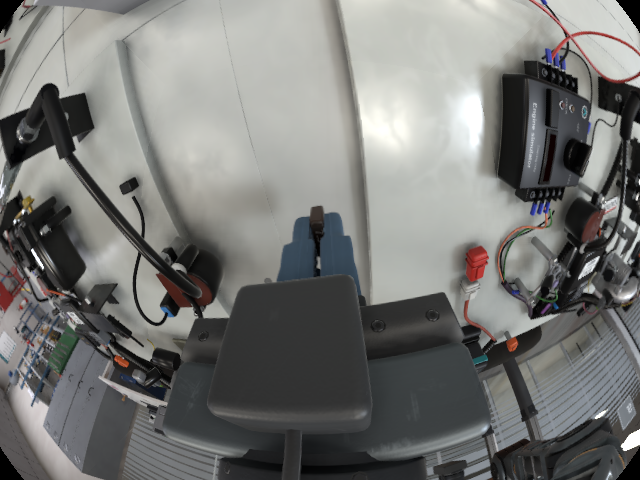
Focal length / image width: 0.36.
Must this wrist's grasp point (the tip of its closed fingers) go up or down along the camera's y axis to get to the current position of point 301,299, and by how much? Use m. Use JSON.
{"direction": "down", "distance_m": 0.019}

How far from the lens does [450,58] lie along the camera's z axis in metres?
0.119

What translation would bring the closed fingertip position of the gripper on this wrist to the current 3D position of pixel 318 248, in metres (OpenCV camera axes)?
(-0.001, 0.011, -0.007)

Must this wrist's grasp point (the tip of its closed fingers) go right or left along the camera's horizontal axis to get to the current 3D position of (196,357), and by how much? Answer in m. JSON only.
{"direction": "left", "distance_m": 0.043}

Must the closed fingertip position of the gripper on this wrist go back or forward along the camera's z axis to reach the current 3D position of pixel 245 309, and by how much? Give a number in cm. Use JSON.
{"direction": "back", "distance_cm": 10.7}

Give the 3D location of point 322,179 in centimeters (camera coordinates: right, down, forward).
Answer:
(0.2, -5.4, 19.9)

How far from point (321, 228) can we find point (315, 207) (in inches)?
0.79

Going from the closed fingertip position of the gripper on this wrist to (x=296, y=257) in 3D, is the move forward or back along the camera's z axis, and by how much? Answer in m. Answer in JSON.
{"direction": "back", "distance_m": 0.043}

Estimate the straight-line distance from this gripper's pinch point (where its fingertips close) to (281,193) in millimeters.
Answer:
70

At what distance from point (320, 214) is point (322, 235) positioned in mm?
13

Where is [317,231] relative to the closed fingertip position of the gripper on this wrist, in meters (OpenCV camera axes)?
(-0.002, 0.000, -0.015)

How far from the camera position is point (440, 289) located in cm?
26.3

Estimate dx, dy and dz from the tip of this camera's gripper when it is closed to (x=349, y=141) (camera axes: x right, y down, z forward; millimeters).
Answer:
(24, -77, 21)

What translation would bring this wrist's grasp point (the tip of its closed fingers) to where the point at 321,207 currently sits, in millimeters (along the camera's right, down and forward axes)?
(1, -16, -4)

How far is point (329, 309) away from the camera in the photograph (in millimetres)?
48

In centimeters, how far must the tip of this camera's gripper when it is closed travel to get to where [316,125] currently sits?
8.8

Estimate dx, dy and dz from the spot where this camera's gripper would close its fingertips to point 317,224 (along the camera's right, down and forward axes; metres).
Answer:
(-0.002, -0.004, -0.017)

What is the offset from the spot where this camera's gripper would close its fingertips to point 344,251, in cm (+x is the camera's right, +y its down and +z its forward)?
(1.2, 1.1, -4.5)

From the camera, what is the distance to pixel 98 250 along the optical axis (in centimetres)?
22.7
